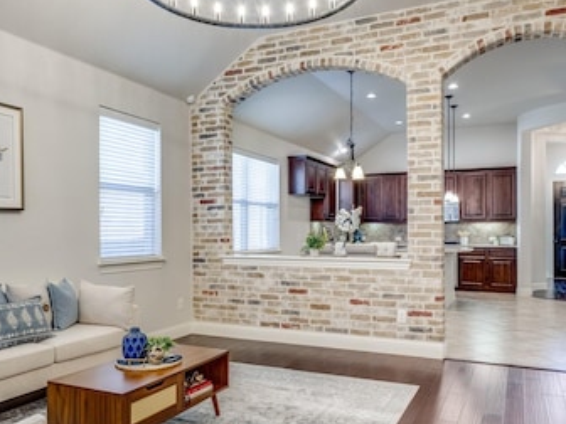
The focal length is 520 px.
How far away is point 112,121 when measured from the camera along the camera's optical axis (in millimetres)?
5233

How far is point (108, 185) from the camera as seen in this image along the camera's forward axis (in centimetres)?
517

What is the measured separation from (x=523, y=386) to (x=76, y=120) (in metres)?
4.48

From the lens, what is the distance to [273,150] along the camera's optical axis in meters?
8.64

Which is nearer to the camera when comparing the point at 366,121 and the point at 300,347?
the point at 300,347

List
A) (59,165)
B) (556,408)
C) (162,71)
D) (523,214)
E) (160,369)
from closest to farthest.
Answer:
1. (160,369)
2. (556,408)
3. (59,165)
4. (162,71)
5. (523,214)

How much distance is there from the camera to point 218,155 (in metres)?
6.14

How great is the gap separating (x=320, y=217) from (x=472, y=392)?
252 inches

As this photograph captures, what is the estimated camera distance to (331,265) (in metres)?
5.48

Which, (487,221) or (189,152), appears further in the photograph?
(487,221)

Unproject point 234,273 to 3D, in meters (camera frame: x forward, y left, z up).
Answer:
(5.99, 0.56, -0.72)

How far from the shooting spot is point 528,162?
31.5 feet

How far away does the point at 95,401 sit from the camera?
2.65 m

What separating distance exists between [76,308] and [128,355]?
4.86ft

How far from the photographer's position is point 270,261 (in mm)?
5815

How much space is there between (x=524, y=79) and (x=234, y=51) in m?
4.20

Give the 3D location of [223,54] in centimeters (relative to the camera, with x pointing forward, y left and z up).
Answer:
(582, 67, 175)

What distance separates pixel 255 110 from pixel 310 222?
3229 millimetres

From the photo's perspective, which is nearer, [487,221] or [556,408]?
[556,408]

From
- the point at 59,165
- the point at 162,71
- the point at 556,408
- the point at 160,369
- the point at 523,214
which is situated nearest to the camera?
the point at 160,369

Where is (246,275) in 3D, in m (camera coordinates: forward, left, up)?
(5.91, 0.42, -0.73)

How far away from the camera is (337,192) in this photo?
1094 centimetres

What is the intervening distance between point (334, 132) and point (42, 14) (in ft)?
20.8
